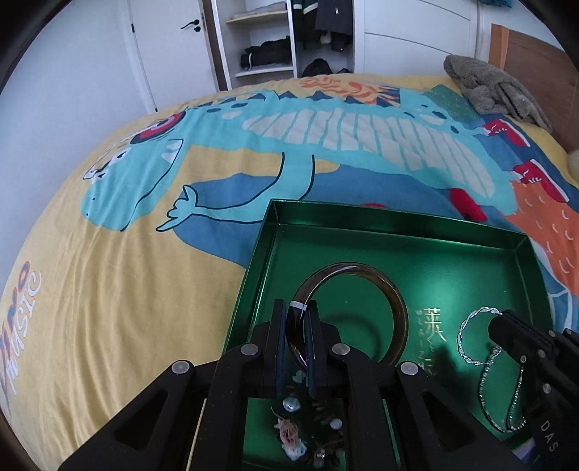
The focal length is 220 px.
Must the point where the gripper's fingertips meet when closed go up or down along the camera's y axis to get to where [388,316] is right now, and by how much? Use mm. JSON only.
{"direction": "down", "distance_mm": 19}

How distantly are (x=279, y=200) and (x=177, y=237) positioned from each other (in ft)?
0.399

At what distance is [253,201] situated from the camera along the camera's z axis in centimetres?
24.0

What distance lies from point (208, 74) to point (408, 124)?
159.5 centimetres

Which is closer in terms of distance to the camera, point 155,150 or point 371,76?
point 155,150

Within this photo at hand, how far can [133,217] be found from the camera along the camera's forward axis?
24.9 cm

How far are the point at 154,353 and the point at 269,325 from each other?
13.6 cm

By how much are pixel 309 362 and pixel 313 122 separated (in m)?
0.381

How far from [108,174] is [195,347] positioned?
0.472 metres

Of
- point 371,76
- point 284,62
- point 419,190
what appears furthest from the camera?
point 284,62

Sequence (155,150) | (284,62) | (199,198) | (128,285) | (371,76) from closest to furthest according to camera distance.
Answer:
(128,285)
(199,198)
(155,150)
(371,76)
(284,62)

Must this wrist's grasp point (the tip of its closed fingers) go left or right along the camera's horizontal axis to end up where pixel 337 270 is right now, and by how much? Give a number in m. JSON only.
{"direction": "right", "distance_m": 0.024}

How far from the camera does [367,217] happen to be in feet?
0.621

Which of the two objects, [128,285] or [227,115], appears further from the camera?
[227,115]

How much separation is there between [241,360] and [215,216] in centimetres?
18.9

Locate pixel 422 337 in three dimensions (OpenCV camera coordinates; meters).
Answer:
(0.100, 0.071, 0.143)

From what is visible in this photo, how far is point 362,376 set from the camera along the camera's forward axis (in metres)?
0.063

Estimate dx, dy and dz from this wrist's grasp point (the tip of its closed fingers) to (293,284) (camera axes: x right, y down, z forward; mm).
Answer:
(-1, -4, 49)

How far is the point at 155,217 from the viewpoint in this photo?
9.60 inches

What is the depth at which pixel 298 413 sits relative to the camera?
11.7 centimetres

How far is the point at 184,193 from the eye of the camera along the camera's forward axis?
264mm

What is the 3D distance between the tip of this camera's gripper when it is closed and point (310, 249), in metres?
0.075

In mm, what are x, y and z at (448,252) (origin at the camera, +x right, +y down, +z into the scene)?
(152, 5, 183)

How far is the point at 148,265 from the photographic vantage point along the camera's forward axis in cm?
20.1

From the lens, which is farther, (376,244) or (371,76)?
(371,76)

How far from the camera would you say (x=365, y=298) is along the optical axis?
0.168 metres

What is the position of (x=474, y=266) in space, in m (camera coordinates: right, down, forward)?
(0.181, 0.019, 0.171)
